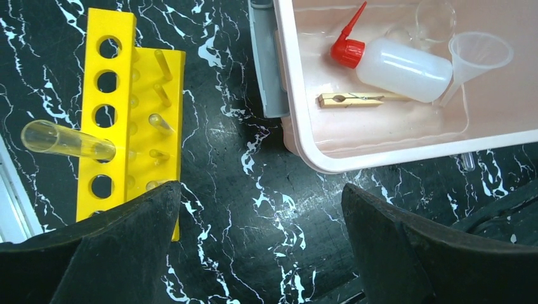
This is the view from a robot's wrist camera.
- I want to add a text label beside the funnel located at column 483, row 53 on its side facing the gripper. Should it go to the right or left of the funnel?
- Left
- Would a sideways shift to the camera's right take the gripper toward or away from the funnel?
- Toward
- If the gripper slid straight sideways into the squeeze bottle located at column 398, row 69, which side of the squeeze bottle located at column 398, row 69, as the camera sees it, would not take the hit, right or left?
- Right
